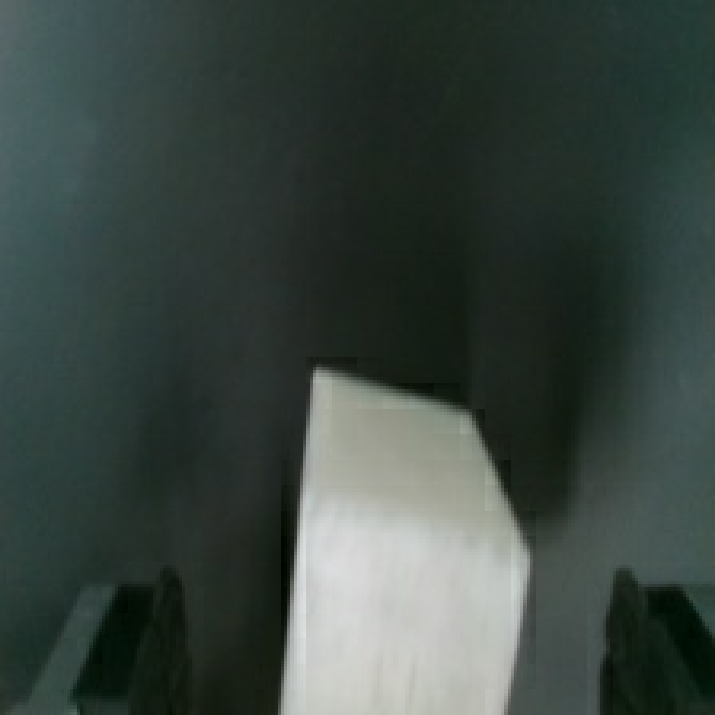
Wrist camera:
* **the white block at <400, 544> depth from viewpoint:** 65mm
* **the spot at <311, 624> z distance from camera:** 67mm
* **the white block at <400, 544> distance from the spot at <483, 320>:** 36mm
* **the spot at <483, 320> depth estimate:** 93mm
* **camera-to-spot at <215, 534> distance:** 94mm
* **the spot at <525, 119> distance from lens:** 88mm
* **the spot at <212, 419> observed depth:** 91mm
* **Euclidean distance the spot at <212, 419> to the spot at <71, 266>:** 27mm
